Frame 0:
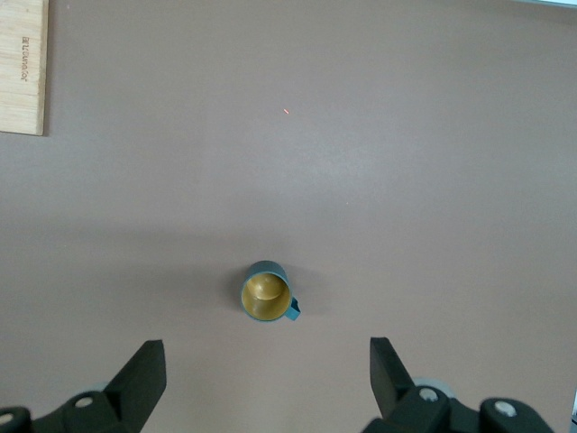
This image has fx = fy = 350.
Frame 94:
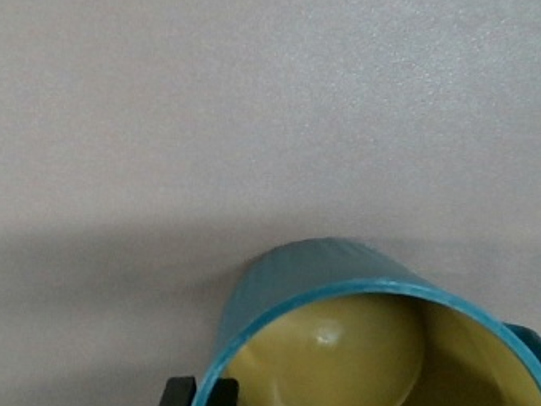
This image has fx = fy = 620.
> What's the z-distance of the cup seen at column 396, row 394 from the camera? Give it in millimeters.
214 millimeters
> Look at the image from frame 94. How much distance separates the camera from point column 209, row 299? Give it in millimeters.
222 millimeters
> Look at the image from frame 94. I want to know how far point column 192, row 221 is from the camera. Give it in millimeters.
220 millimeters
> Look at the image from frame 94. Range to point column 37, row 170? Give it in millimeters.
220 millimeters
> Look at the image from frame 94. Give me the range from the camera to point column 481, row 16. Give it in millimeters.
211 millimeters
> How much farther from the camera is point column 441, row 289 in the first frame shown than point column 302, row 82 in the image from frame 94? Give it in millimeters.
440 millimeters
